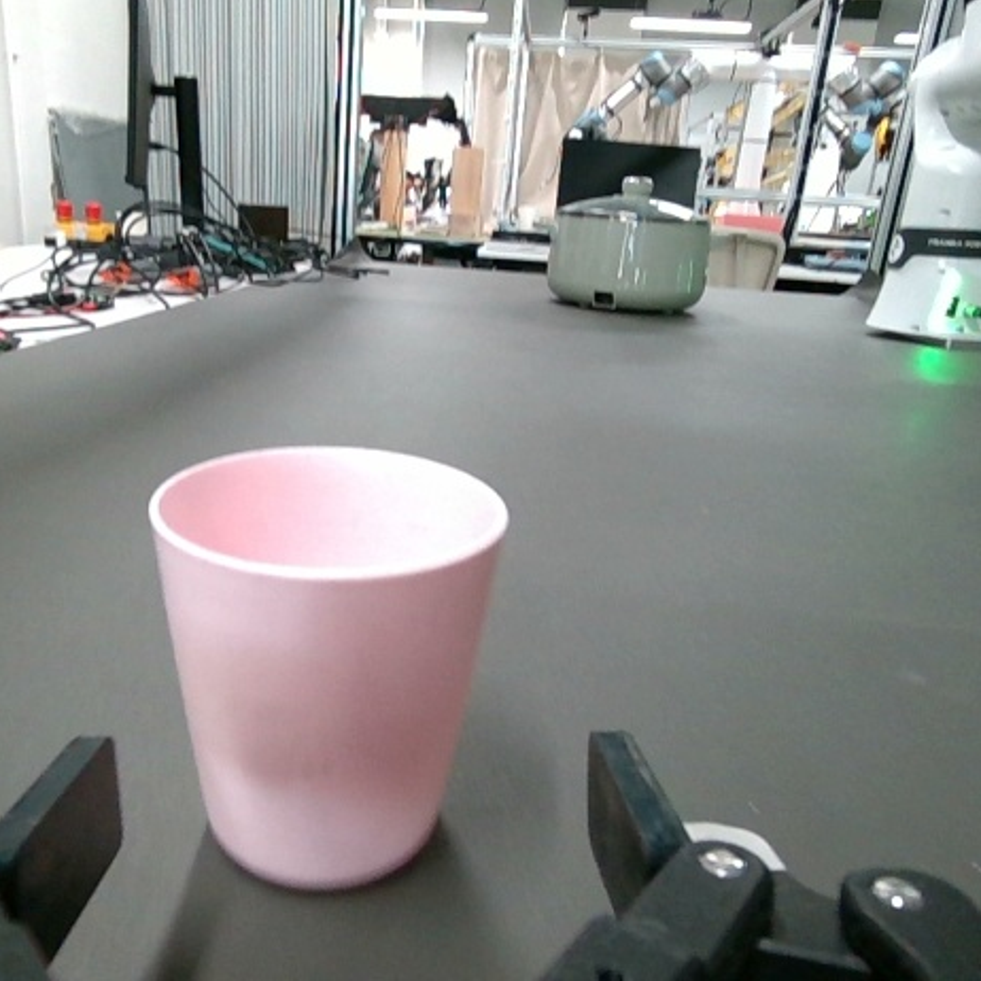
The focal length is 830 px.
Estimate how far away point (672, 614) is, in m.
0.312
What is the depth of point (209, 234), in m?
1.465
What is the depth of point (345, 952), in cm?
16.5
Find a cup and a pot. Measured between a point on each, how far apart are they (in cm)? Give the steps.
Cup: pixel (315, 727), depth ~ 15.8 cm
Pot: pixel (631, 249), depth ~ 119.7 cm
Gap in the image plane ~ 51.4 cm
Depth gap = 119.7 - 15.8 = 103.9 cm
Straight-line distance = sqrt(gap in the image plane**2 + depth gap**2) = sqrt(51.4**2 + 103.9**2) = 115.9 cm
